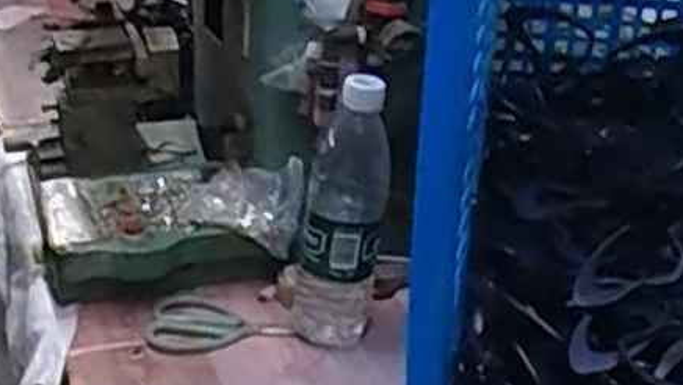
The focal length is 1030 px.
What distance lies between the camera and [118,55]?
1.070 m

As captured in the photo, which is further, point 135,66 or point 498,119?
point 135,66

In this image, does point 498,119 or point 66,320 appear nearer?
point 498,119

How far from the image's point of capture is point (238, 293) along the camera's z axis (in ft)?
3.073

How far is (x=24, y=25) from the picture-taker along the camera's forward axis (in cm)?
165.5

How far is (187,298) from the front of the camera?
92.1cm

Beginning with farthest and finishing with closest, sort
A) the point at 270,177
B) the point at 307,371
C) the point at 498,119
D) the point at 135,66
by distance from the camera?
the point at 135,66 > the point at 270,177 > the point at 307,371 > the point at 498,119

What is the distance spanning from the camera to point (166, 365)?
0.849m

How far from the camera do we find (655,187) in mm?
676

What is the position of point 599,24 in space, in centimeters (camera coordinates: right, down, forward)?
(22.3, -14.6, 89.6)

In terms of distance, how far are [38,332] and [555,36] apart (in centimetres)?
51.1

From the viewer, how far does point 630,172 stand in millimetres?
676

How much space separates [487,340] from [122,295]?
0.376 meters

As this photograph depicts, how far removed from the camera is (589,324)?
62.9 cm

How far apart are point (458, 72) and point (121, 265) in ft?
1.484

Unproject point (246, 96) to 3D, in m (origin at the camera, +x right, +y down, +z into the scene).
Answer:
(-0.090, -0.092, 0.984)

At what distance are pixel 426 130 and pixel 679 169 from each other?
0.222m

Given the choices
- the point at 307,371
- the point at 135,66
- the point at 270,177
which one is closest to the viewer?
the point at 307,371

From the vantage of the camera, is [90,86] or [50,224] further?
[90,86]

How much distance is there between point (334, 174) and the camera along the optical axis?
0.851 metres

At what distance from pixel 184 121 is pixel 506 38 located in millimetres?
521

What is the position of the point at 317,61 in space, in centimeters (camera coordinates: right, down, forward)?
(-2.1, -11.3, 89.3)

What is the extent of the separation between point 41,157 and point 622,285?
64.3cm
